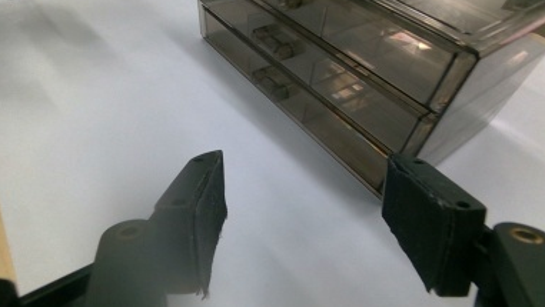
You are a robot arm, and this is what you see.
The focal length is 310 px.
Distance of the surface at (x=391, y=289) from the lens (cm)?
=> 15.7
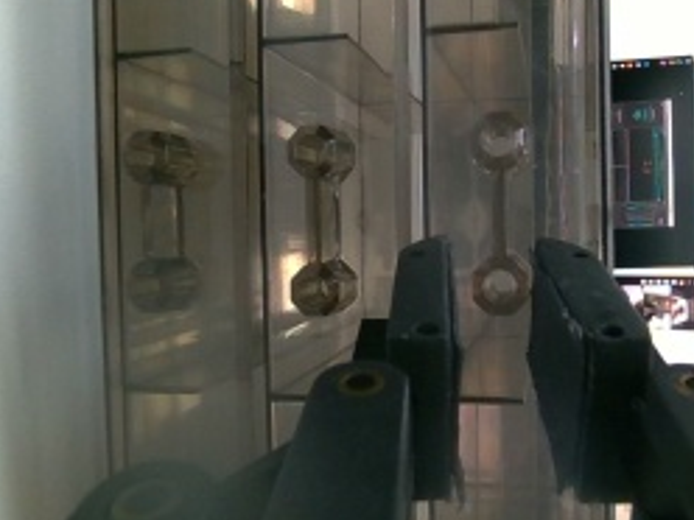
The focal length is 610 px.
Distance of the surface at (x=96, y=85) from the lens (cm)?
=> 12.7
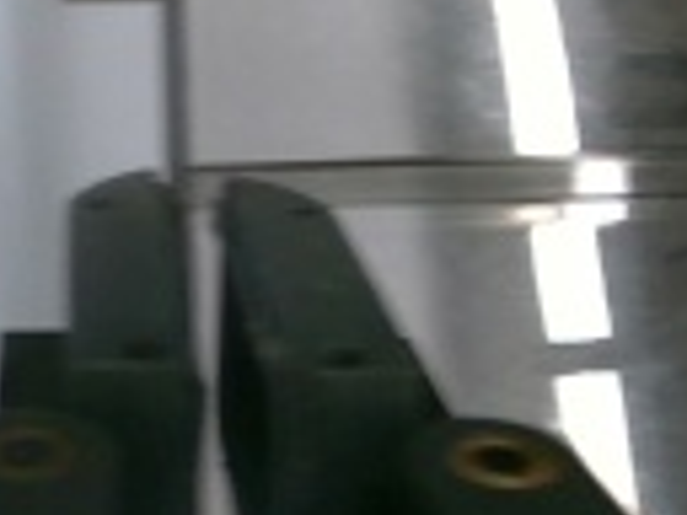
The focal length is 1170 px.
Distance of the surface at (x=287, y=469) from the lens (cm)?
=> 8.0
